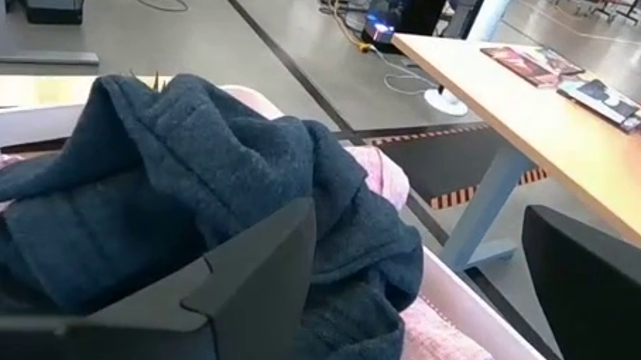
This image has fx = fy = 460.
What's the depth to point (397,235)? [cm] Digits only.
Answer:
17.4
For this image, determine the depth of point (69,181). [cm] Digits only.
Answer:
17.2
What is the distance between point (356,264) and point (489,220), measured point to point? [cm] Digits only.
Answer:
149.4
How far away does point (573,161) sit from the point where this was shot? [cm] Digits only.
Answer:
87.6
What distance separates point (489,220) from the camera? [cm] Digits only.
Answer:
153.6
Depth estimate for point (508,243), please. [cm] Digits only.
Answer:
186.3
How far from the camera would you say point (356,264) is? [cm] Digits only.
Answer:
16.0
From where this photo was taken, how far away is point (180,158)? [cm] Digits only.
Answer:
14.6
